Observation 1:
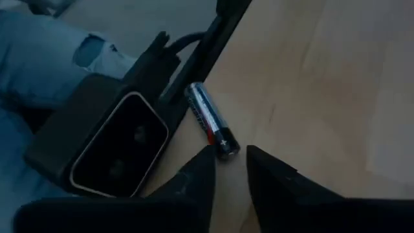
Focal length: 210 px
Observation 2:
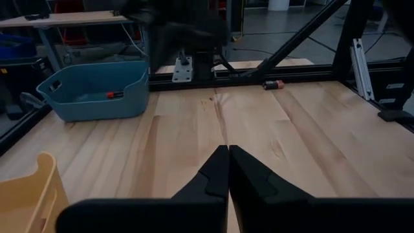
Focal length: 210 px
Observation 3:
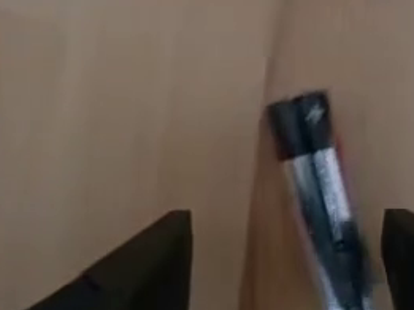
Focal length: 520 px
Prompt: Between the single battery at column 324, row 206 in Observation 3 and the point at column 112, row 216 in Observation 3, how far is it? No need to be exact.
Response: 5 centimetres

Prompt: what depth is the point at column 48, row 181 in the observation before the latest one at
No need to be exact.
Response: 21 centimetres

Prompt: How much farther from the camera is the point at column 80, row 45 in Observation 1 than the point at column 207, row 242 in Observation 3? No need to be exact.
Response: 35 centimetres

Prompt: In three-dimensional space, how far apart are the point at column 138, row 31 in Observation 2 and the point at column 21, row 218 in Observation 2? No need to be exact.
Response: 280 centimetres

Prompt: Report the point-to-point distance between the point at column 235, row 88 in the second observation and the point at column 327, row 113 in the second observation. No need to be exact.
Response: 22 centimetres

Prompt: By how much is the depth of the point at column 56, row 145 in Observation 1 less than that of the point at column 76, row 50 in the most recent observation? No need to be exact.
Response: 5 centimetres

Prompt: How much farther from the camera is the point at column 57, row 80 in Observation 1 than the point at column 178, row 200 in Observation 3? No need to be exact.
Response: 35 centimetres

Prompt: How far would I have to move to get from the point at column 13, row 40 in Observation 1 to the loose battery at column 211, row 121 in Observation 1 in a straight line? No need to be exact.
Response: 56 centimetres

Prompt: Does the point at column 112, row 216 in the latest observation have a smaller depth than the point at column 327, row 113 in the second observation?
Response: yep

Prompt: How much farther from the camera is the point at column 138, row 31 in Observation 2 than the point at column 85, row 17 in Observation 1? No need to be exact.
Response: 126 centimetres

